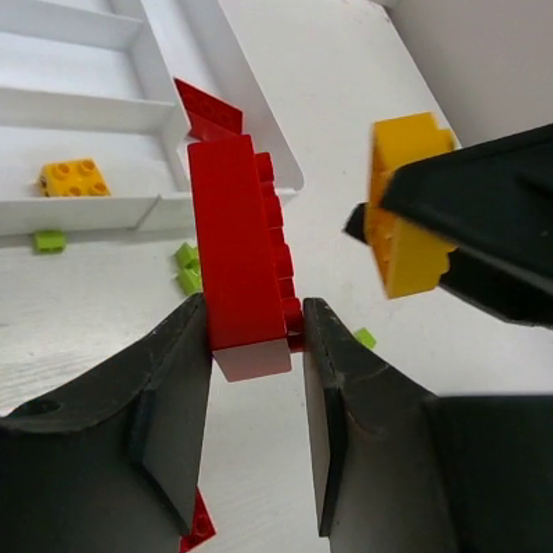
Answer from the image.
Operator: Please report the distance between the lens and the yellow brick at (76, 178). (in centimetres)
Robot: 32.3 cm
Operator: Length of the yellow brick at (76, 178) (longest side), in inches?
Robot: 1.4 in
